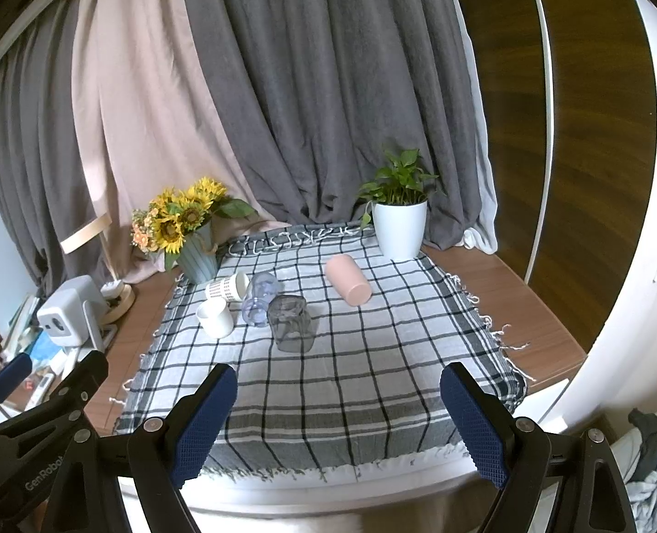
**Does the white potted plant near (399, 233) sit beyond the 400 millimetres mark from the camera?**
yes

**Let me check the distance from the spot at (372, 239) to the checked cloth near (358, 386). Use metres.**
~0.50 metres

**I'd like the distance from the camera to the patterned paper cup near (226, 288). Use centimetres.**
~60 centimetres

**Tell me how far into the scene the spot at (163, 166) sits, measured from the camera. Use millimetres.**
~683 millimetres

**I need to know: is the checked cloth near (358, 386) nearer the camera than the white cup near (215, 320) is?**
yes

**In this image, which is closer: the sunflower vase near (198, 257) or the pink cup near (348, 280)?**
the pink cup

